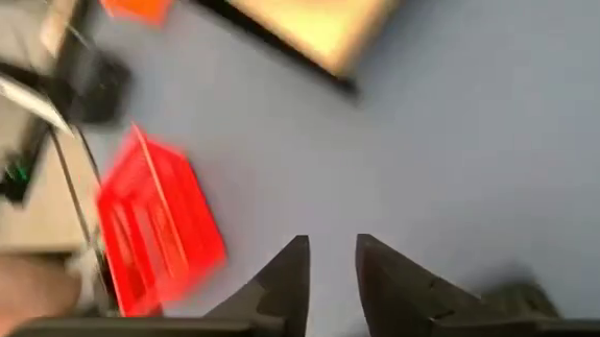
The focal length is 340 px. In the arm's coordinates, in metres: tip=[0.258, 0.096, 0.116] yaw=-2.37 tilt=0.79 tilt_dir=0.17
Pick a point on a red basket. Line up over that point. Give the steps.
Red basket: at (164, 241)
Where the gripper would land: (443, 229)
Gap right in the image ~ -0.282 m
Gap up in the image ~ -0.023 m
Image right, in the arm's axes = (cos(yaw), sin(yaw)) = (cos(-2.37), sin(-2.37)) = (-0.717, -0.697)
Image up, in the arm's axes = (-sin(yaw), cos(yaw)) = (0.697, -0.717)
Move = gap right * image right + gap up * image up = -0.282 * (-0.717, -0.697) + (-0.023) * (0.697, -0.717) = (0.186, 0.213) m
New position = tip + move = (0.258, 0.096) + (0.186, 0.213) = (0.444, 0.309) m
Length of the move = sqrt(0.186**2 + 0.213**2) = 0.283 m
Lined up before moving (within 0.02 m)? 0.283 >= 0.02, so no
